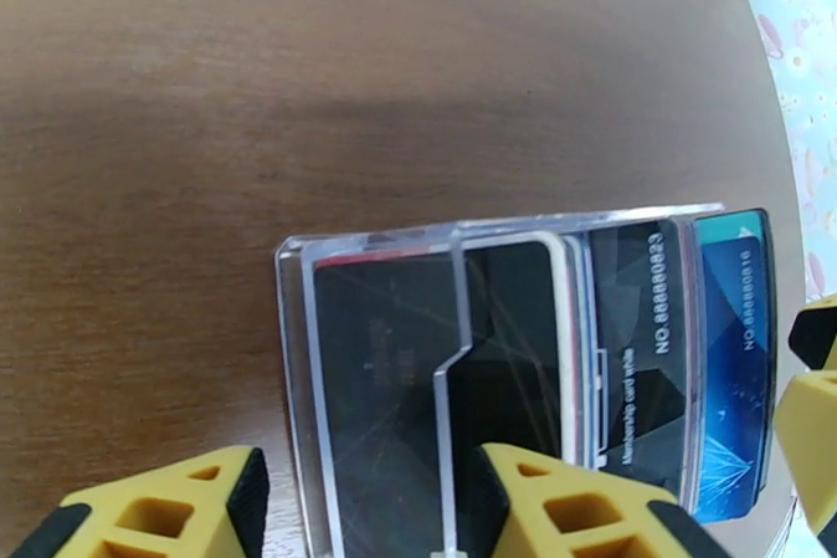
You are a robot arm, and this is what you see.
Is the pointing axis of your fingers within 0.048 meters of the blue card seen at (735,358)? Write 1 for yes and 0 for no.
Answer: 0
If I'm looking through this camera, how far away is the blue card seen at (735,358)? I need it in m.
Answer: It's 0.108 meters away.
